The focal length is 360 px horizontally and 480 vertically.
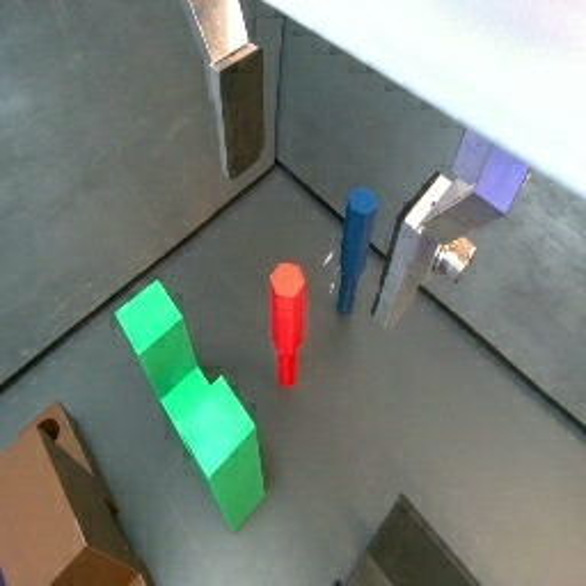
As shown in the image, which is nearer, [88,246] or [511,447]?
[511,447]

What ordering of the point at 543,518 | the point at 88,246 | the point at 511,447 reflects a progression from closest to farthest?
the point at 543,518, the point at 511,447, the point at 88,246

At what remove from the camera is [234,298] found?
346 mm

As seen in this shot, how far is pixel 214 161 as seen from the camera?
1.276ft

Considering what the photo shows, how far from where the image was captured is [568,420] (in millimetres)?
289

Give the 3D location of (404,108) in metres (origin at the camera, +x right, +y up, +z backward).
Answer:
(0.105, 0.125, -0.317)

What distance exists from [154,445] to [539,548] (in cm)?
28.5

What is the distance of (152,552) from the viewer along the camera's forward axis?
24.6cm

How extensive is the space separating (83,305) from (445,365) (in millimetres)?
327

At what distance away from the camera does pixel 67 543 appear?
0.158 m

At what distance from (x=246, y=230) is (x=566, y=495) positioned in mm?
325

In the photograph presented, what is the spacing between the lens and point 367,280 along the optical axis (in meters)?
0.357

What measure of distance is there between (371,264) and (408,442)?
0.140 metres

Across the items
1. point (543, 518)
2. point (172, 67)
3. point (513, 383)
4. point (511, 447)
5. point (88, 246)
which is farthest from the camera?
point (172, 67)

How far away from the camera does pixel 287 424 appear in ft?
0.947

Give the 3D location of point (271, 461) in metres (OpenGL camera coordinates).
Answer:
(-0.011, -0.095, -0.275)

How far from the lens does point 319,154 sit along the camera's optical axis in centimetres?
39.4

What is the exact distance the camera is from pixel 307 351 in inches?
12.59

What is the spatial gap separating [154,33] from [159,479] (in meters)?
0.304

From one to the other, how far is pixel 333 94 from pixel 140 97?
0.618ft

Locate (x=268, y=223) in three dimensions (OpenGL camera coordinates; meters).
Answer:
(-0.019, 0.060, -0.394)

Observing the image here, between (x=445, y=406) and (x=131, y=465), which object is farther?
(x=445, y=406)

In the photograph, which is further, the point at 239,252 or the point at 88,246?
the point at 239,252
